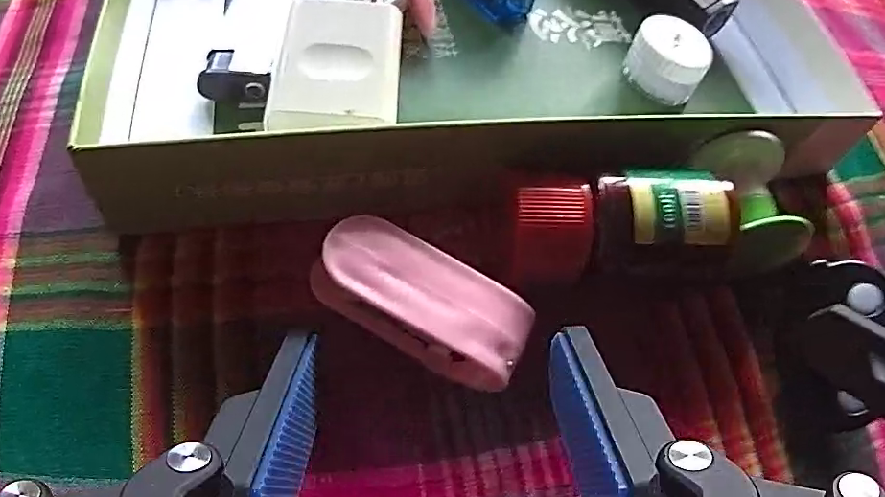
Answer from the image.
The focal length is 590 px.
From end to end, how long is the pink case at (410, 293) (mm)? Approximately 46mm.
